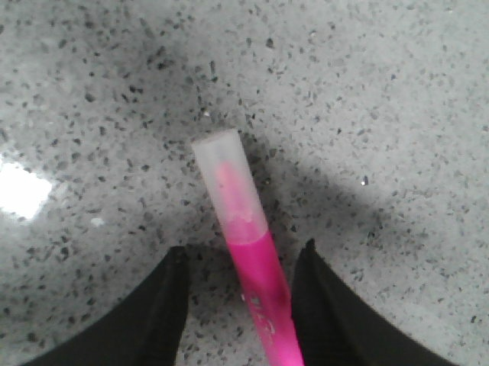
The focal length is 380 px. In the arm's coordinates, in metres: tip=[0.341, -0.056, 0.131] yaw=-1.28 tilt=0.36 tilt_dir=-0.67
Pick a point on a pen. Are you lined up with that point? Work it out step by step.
Pen: at (248, 263)
Spot straight below the gripper: (236, 265)
Gap right in the image ≈ 0.003 m
Gap up in the image ≈ 0.001 m
Image right, in the arm's axes = (cos(yaw), sin(yaw)) = (cos(-1.28), sin(-1.28)) = (0.287, -0.958)
Image up, in the arm's axes = (-sin(yaw), cos(yaw)) = (0.958, 0.287)
Move = gap right · image right + gap up · image up = 0.003 · (0.287, -0.958) + 0.001 · (0.958, 0.287) = (0.002, -0.003) m
Target = tip + move = (0.341, -0.056) + (0.002, -0.003) = (0.343, -0.059) m
Distance to move = √(0.002² + (-0.003)²) = 0.004 m
Lined up (within 0.02 m)? 0.004 < 0.02, so yes
